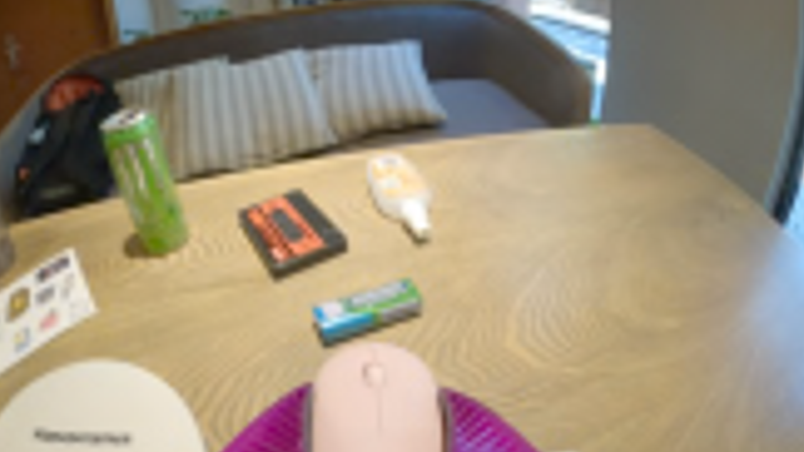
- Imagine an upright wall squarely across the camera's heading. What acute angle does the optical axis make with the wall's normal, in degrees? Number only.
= 36
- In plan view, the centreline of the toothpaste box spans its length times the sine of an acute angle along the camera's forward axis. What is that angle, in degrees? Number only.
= 27
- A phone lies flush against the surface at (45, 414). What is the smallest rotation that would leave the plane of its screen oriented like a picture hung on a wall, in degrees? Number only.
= 90
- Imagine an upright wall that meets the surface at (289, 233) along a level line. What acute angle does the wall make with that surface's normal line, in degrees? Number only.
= 1
